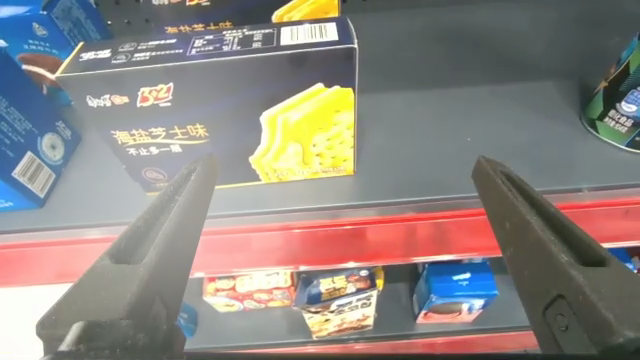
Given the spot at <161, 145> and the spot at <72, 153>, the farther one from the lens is the spot at <72, 153>.
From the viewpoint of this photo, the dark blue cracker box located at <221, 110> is 18.9 cm away.
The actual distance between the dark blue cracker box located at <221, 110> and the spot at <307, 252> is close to 11.3 cm.
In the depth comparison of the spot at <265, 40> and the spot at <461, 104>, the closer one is the spot at <265, 40>.
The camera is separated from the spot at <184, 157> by 21.5 cm.
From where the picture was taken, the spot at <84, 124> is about 29.7 cm away.
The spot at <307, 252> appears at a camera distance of 23.4 cm.
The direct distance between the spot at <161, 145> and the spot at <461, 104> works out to 24.1 cm.
